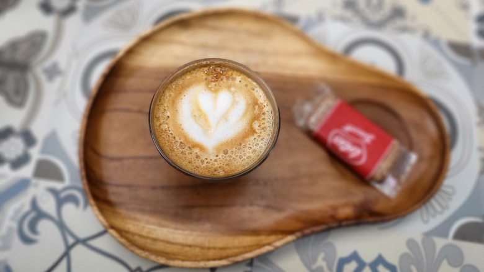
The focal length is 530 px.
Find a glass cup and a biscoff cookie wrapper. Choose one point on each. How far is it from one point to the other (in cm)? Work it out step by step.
Glass cup: pixel (232, 67), depth ≈ 31.5 cm
Biscoff cookie wrapper: pixel (355, 140), depth ≈ 33.6 cm
Difference across the image ≈ 8.9 cm
Depth difference = 33.6 − 31.5 = 2.1 cm
Distance = √(difference across the image² + depth difference²) = √(8.9² + 2.1²) = 9.1 cm
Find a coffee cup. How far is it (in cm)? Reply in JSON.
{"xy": [213, 119], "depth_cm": 30.8}
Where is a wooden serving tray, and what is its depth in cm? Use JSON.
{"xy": [273, 185], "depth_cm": 33.4}
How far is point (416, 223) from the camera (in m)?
0.362
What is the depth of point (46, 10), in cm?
39.8
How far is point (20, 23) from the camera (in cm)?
39.7
